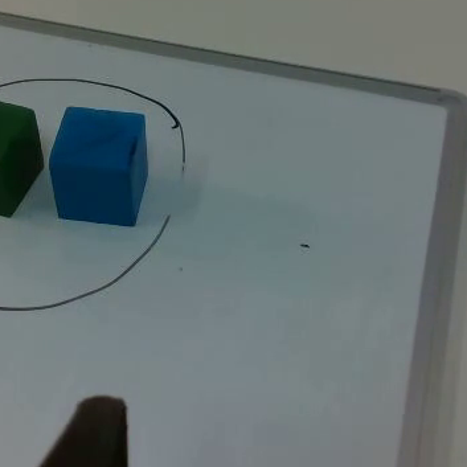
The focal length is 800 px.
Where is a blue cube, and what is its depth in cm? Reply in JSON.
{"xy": [98, 156], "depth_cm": 46.0}
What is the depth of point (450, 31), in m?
0.625
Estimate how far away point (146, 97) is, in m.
0.573
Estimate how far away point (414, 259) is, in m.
0.472
